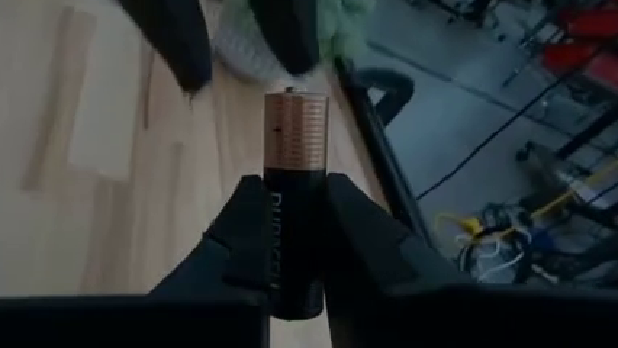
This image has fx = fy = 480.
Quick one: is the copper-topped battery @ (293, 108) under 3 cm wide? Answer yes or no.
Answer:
Yes
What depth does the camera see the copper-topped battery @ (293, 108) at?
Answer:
It's about 10.0 cm away.
